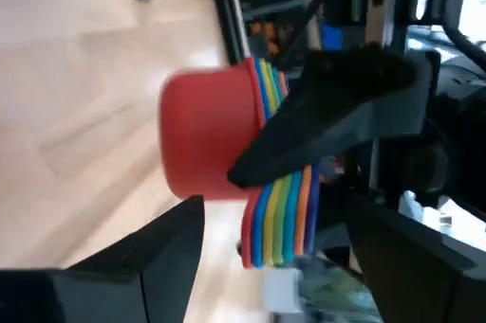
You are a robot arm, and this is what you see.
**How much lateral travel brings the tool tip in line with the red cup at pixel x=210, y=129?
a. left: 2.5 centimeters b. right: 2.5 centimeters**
a

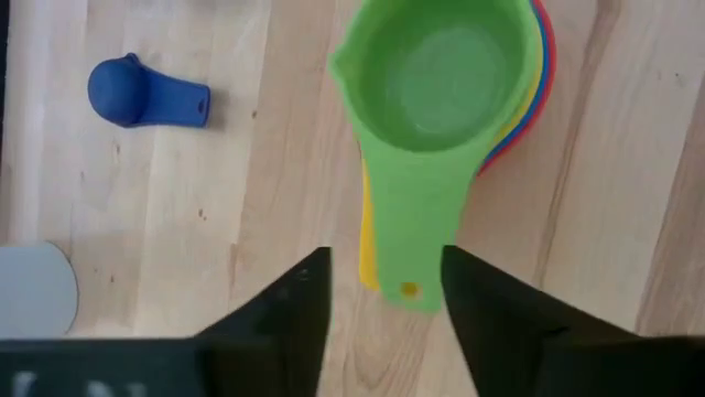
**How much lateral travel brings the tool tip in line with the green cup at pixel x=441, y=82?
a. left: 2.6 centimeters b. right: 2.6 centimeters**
b

